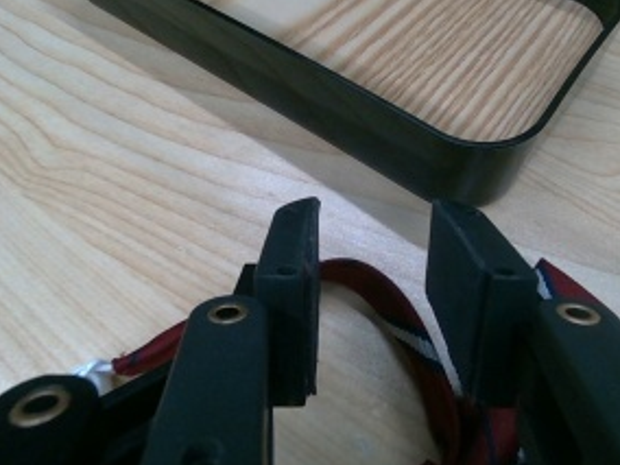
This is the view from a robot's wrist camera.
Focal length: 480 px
<question>How much distance separates the camera from the dark red strap located at (387, 317)? I need it in inches. Number only.</question>
<answer>4.4</answer>
<question>How much distance separates the camera from the shallow black tray located at (354, 114)? I need it in inches. Number only.</question>
<answer>5.1</answer>
<question>How much distance separates the camera from pixel (94, 359)? I need it in inches. Number only.</question>
<answer>4.9</answer>
<question>How much distance separates the camera from pixel (260, 167)? I need it in inches. Number only.</question>
<answer>5.9</answer>
<question>How much distance separates the camera from pixel (332, 308)? I need it in inches. Number only.</question>
<answer>4.6</answer>
